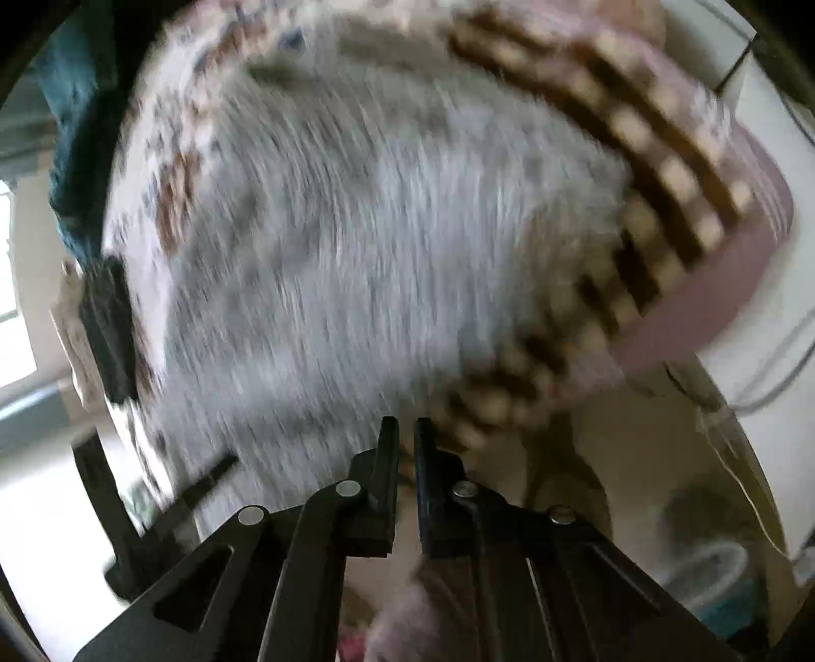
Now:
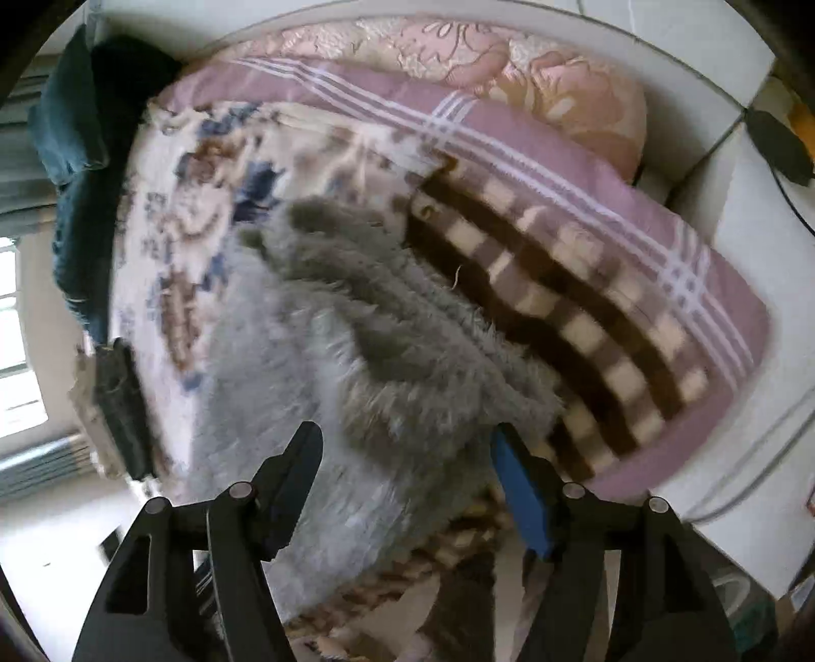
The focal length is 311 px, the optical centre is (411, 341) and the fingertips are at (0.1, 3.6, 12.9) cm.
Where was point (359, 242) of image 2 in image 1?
[403, 50]
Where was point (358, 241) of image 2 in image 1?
[401, 49]
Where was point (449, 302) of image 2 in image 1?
[499, 87]
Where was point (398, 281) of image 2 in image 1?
[444, 73]
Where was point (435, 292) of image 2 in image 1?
[485, 80]
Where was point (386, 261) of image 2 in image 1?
[435, 59]
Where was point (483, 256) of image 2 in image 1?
[528, 65]
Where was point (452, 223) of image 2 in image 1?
[496, 42]
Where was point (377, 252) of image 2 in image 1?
[422, 57]
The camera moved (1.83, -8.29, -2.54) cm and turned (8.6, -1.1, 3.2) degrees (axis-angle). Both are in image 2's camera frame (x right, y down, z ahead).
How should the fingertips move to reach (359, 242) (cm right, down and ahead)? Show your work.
In image 1: (403, 50)
Lens distortion: too large to triangulate
Estimated depth ≈ 15.2 cm
Right of the camera ≈ -2.7 cm
Down from the camera ≈ -5.1 cm
From the fingertips = (right, down, depth) - fingertips = (-2.7, -5.1, 15.2) - (0.1, 3.6, 12.9) = (-2.8, -8.7, 2.3) cm
Would the fingertips close on that exact spot? no
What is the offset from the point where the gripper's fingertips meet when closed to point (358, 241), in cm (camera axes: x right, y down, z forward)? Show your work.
In image 1: (401, 49)
Lens distortion: too large to triangulate
Estimated depth ≈ 15.2 cm
Right of the camera ≈ -2.7 cm
Down from the camera ≈ -5.1 cm
From the fingertips = (right, down, depth) - fingertips = (-2.7, -5.1, 15.2) - (0.1, 3.6, 12.9) = (-2.8, -8.7, 2.3) cm
Would the fingertips close on that exact spot? no
